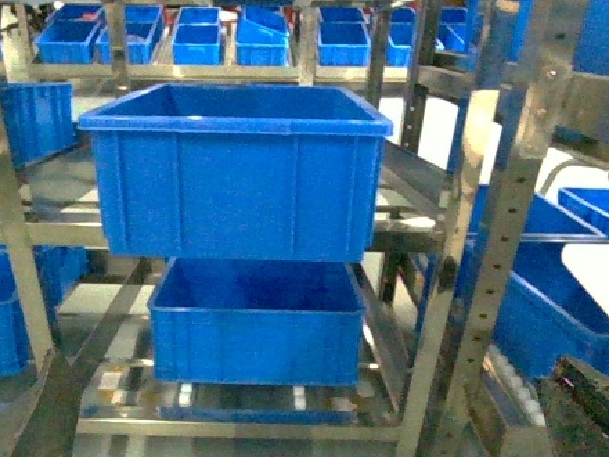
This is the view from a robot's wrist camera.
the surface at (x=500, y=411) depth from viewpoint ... 0.945 m
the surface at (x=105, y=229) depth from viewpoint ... 0.663 m
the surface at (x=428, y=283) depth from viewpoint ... 0.904 m
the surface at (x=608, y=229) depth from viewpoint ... 1.491 m
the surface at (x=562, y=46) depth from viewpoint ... 0.755 m
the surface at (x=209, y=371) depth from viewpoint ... 1.086 m
